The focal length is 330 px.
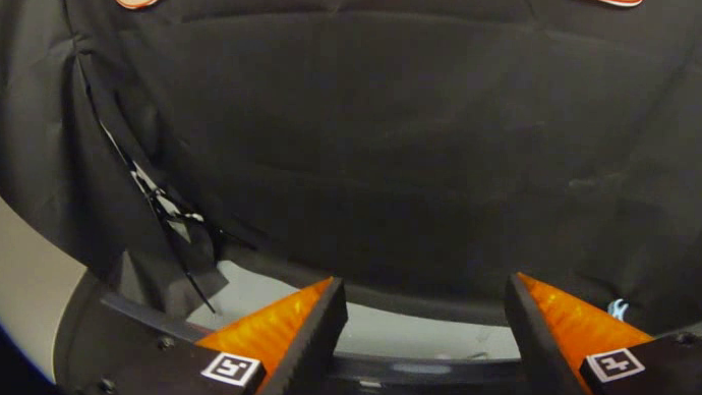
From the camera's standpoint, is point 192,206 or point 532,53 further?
point 192,206

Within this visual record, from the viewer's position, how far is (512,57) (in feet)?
1.40

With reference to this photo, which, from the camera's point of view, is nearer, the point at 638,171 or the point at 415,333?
the point at 638,171

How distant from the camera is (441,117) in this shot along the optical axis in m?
0.54

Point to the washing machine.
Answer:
(418, 390)

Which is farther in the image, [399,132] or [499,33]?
[399,132]

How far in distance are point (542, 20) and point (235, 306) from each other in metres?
1.40

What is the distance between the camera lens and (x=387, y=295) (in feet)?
3.22

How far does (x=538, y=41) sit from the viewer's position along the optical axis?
0.39 meters

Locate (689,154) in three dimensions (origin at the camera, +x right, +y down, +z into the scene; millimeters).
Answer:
(702, -71, 405)

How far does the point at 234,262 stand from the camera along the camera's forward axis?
128.9 cm

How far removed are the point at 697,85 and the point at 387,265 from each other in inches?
35.26

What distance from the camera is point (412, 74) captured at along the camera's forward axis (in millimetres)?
496

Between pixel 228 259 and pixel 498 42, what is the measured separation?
129.6 cm

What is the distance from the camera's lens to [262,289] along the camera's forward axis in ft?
4.03

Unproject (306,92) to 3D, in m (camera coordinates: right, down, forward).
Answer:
(-0.088, -0.217, 0.574)

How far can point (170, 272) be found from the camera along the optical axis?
41.47 inches

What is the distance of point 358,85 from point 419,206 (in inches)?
12.50
